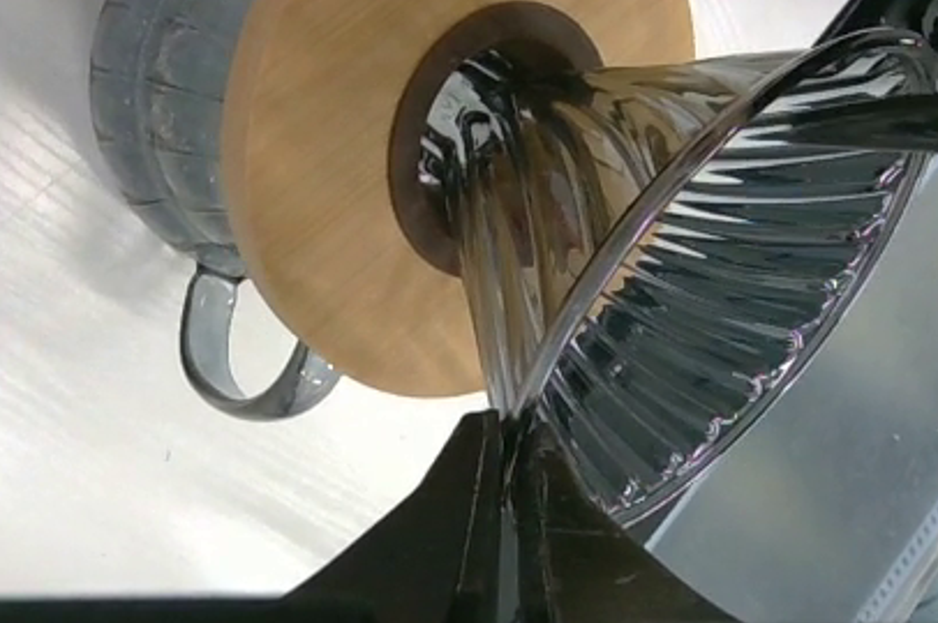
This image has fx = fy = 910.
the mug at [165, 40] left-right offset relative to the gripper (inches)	3.6 left
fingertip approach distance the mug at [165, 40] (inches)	5.0
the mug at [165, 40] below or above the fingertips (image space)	above
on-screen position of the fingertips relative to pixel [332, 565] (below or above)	above
